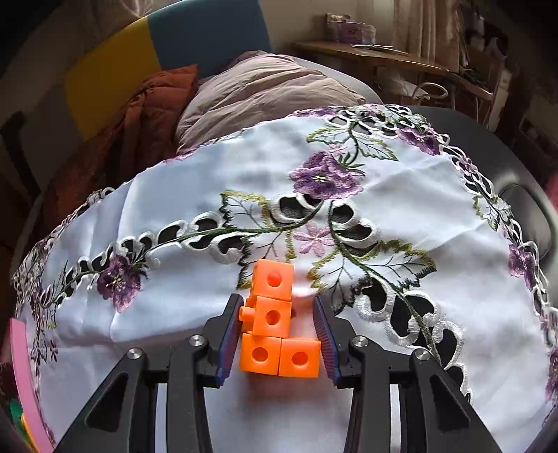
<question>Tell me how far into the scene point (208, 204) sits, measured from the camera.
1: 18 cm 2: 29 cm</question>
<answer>1</answer>
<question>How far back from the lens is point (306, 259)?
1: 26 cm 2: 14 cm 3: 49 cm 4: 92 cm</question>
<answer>2</answer>
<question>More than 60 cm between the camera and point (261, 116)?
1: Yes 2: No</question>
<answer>2</answer>
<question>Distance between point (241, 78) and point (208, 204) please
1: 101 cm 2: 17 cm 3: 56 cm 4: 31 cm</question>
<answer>4</answer>
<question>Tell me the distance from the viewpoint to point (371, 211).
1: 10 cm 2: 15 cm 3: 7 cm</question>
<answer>2</answer>
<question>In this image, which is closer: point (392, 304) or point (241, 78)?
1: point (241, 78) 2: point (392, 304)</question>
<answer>2</answer>
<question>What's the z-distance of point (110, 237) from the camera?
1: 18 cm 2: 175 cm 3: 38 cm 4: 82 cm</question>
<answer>1</answer>
